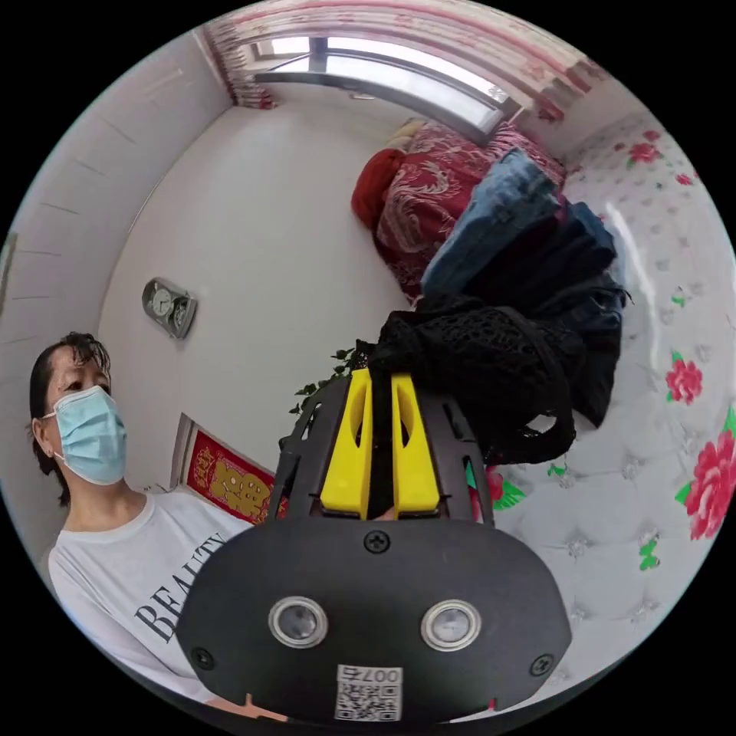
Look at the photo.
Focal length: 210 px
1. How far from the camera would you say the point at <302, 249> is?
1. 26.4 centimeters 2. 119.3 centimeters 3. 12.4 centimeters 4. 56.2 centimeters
2.
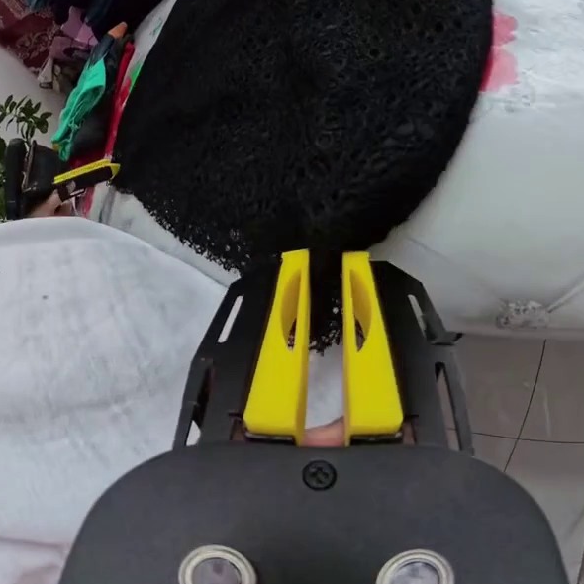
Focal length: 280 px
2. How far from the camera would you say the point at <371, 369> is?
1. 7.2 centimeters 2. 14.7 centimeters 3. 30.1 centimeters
1.
